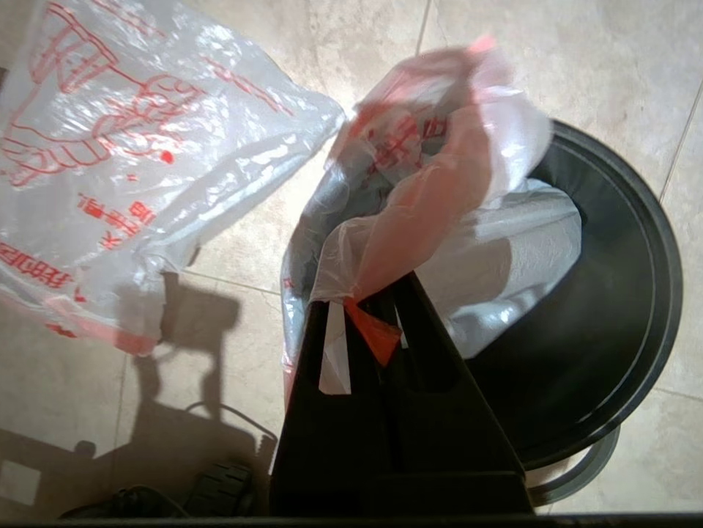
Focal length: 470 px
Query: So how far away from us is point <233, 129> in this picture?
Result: 56.0 centimetres.
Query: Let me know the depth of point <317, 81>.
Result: 56.3 centimetres.
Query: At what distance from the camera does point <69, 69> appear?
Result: 49.5 centimetres.
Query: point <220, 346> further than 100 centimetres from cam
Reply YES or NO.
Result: NO.
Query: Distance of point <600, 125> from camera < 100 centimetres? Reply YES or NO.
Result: YES.
